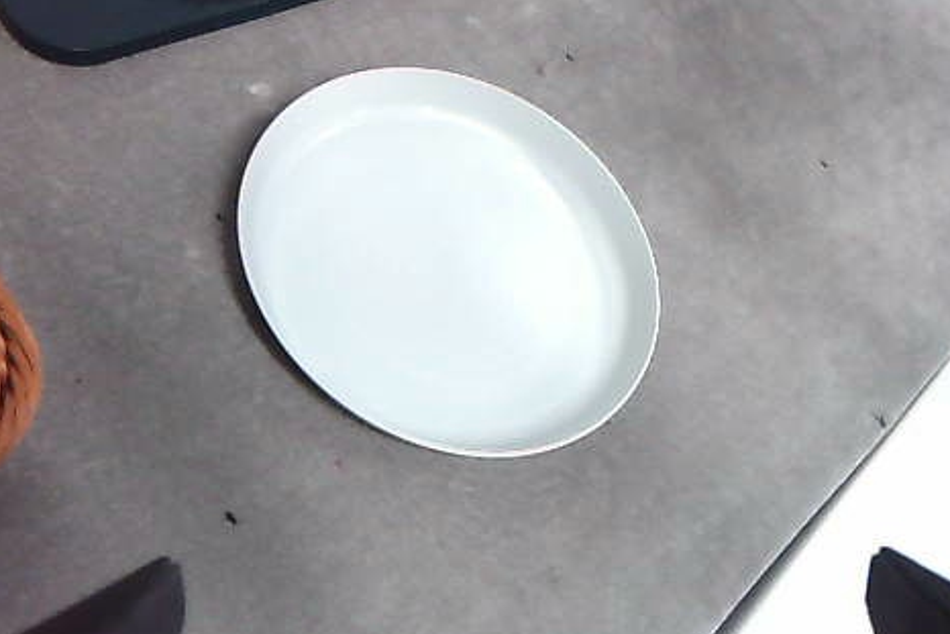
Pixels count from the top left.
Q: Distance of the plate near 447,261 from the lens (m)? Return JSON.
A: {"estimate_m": 0.403}
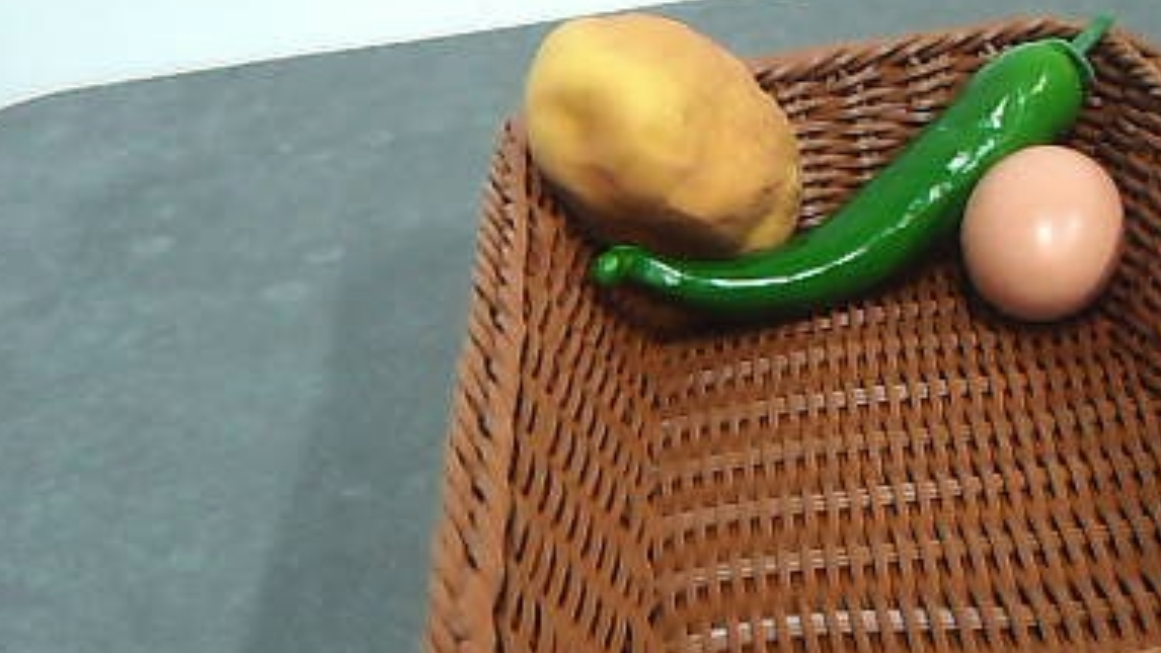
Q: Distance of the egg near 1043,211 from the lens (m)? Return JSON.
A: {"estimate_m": 0.363}
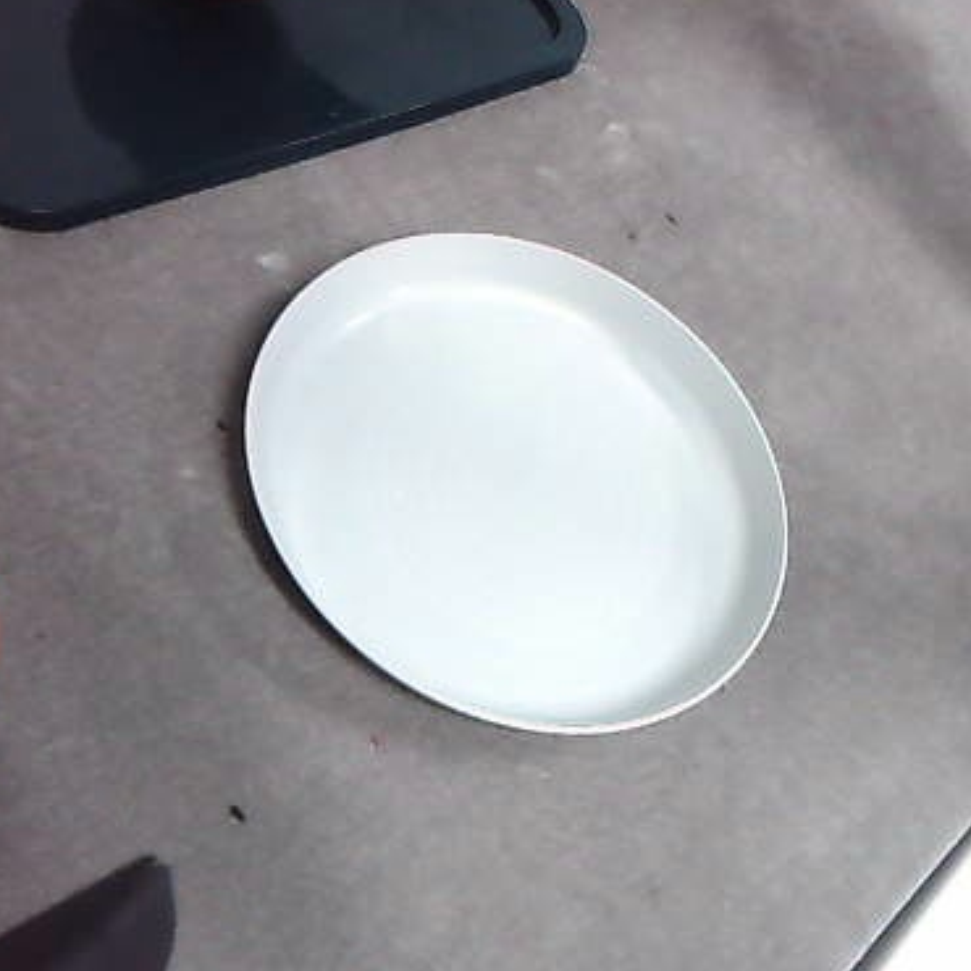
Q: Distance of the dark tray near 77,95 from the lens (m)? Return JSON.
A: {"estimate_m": 0.394}
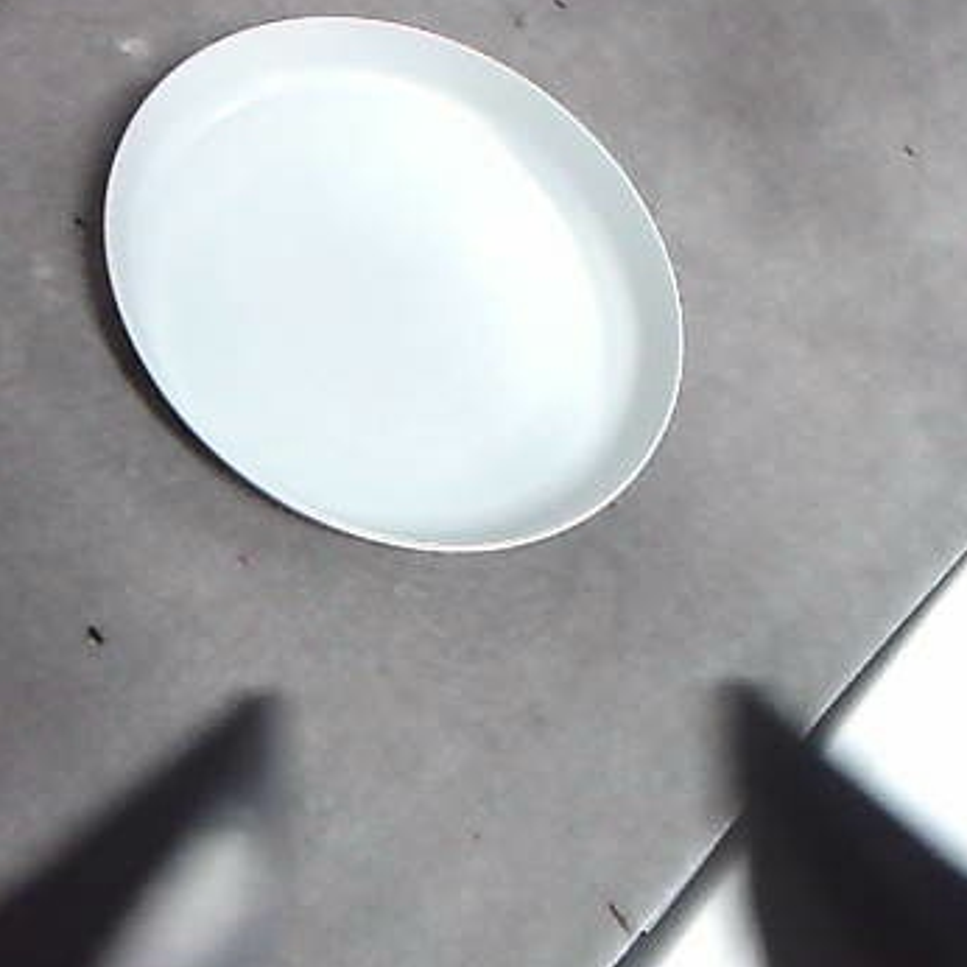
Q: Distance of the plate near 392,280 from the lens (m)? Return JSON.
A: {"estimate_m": 0.404}
